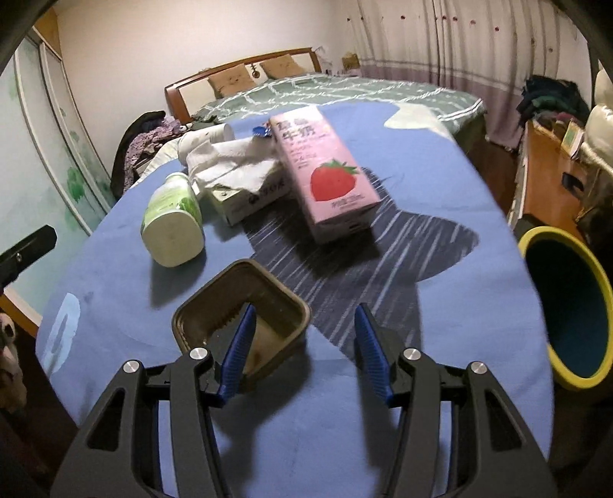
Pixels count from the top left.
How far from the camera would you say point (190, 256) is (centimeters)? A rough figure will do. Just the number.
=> 18
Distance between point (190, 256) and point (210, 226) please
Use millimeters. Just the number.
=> 50
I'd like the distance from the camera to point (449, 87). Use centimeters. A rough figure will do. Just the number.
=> 182
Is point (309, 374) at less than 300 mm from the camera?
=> Yep
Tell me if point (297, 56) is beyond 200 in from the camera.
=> Nope
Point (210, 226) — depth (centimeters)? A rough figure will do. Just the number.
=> 22
